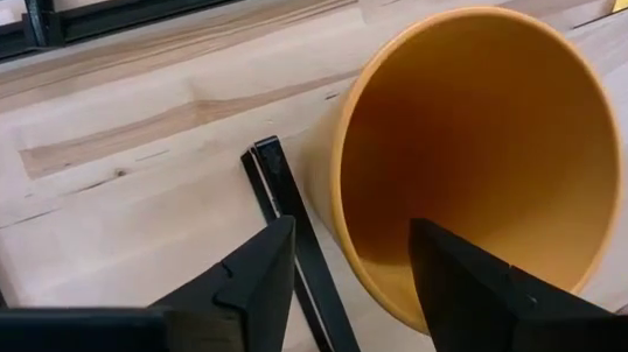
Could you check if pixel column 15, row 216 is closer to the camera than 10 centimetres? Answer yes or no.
no
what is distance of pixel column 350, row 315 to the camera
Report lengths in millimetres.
210 millimetres
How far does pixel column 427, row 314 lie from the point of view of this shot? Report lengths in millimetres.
90 millimetres
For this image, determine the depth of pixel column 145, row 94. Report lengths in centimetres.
32.6 centimetres
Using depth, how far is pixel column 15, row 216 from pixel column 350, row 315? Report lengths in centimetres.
28.1 centimetres
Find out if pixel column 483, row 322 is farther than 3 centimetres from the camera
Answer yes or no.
yes
